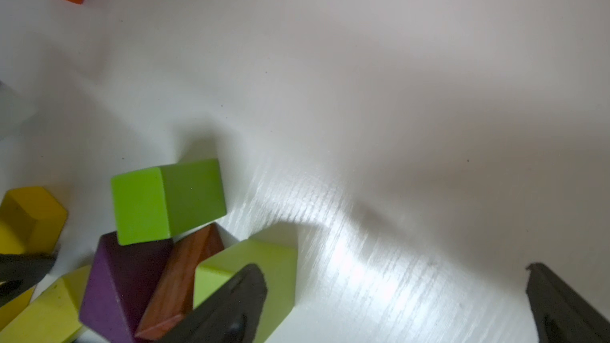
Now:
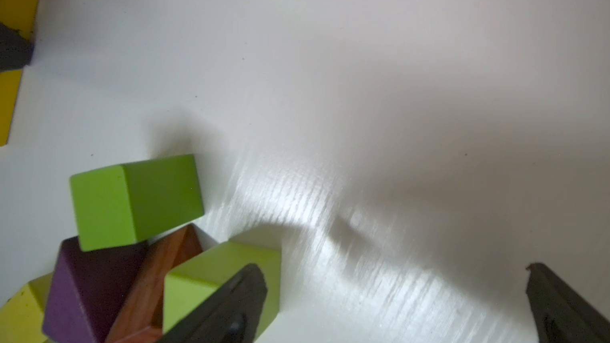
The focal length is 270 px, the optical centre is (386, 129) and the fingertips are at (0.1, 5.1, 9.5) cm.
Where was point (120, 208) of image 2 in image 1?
[156, 206]
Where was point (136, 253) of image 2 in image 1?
[161, 250]
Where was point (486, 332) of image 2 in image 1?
[486, 324]
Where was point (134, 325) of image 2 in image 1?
[165, 314]
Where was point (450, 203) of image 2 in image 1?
[455, 202]
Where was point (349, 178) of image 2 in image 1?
[362, 180]
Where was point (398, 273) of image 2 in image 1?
[405, 269]
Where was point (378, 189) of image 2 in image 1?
[389, 185]
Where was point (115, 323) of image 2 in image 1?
[146, 312]
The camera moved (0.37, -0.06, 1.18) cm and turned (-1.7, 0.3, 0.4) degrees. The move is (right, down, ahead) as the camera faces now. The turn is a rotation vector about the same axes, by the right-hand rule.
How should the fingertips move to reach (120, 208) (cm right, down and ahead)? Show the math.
Match in image 1: (156, 206)
Lens distortion: small
With the camera's turn undone = (156, 206) rotated by (1.7, -0.3, -0.4) degrees = (156, 199)
Disparity in x = 156 − 120 = 36 px
Pixels from centre = 156 − 386 = -230 px
Depth = (focal length × move right − pixels from centre × move ahead) / disparity = (270 × 0.37 − (-230) × 1.18) / 36 = (99.9 − (-271.4)) / 36 = 371.3 / 36 = 10.3 cm
Right of the camera ≈ -10.2 cm
Down from the camera ≈ 2.8 cm
Offset = (right, down, depth) − fingertips = (-10.2, 2.8, 10.3) − (0.1, 5.1, 9.5) = (-10.3, -2.3, 0.8) cm
Would closing now pinch that exact spot? no
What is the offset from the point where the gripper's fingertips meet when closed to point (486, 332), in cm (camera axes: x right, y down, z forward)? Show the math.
Match in image 1: (486, 324)
Lens distortion: small
With the camera's turn undone = (486, 324) rotated by (1.7, -0.3, -0.4) degrees = (484, 311)
Disparity in y = 311 − 332 = -21 px
Pixels from centre = 311 − 129 = 182 px
Depth = (focal length × move down − pixels from centre × move ahead) / disparity = (270 × (-0.06) − 182 × 1.18) / (-21) = (-16.2 − 214.76) / (-21) = -230.96 / (-21) = 11.0 cm
Right of the camera ≈ 4.1 cm
Down from the camera ≈ 7.7 cm
Offset = (right, down, depth) − fingertips = (4.1, 7.7, 11.0) − (0.1, 5.1, 9.5) = (4.0, 2.6, 1.5) cm
Would closing now pinch that exact spot? no
